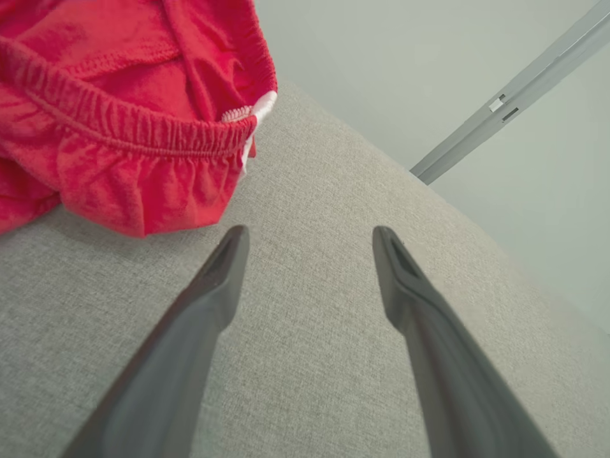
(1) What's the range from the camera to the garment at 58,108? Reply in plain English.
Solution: The distance between the lens and the garment at 58,108 is 10.6 centimetres.
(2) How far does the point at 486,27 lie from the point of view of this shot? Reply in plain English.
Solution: The point at 486,27 is at a depth of 55.4 centimetres.
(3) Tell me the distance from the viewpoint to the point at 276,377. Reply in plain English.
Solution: The point at 276,377 sits 16.9 centimetres from the camera.
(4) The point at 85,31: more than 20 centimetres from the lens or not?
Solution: no
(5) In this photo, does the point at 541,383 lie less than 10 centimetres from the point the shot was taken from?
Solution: no
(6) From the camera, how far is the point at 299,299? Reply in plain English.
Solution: Along the camera's viewing axis, the point at 299,299 is 20.2 centimetres out.
